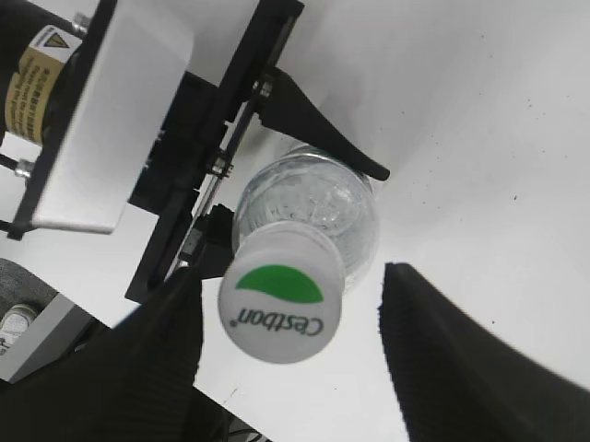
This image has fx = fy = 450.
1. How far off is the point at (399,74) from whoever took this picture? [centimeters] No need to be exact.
about 27 centimeters
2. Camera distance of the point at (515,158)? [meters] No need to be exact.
about 0.27 meters
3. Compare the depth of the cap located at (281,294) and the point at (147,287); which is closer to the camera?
the cap located at (281,294)
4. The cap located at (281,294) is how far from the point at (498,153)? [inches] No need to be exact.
about 8 inches
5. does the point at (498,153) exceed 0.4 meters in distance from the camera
no
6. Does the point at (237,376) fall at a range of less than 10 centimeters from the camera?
no
